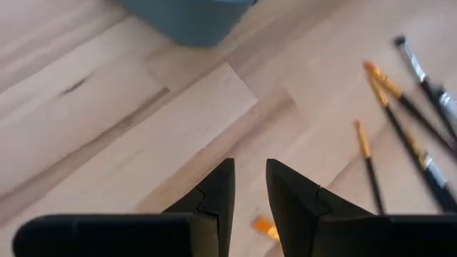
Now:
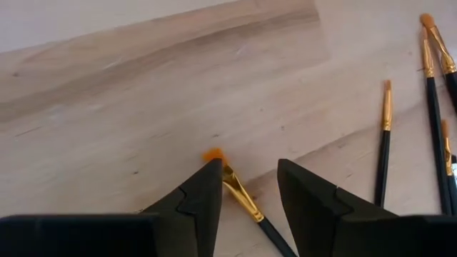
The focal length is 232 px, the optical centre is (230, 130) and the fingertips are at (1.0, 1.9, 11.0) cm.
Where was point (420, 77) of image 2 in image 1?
[379, 107]
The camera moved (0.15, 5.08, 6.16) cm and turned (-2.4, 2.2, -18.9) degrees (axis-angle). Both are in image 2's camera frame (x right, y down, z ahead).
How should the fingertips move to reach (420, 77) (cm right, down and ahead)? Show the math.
In image 1: (379, 107)
Lens distortion: small
Without the rotation = (379, 107) rotated by (2.4, -2.2, 18.9) degrees = (368, 145)
Shift in y = 145 - 77 = 68 px
Pixels from centre = 145 - 130 = 15 px
Depth = (focal length · move down - pixels from centre · move ahead) / shift = (232 · 5.08 - 15 · 6.16) / 68 = (1178.56 - 92.4) / 68 = 1086.16 / 68 = 16.0 cm
Right of the camera ≈ 13.3 cm
Down from the camera ≈ -3.7 cm
Offset = (right, down, depth) - fingertips = (13.3, -3.7, 16.0) - (1.0, 1.9, 11.0) = (12.3, -5.6, 5.0) cm
If I closed now, would that point be between the fingertips? no
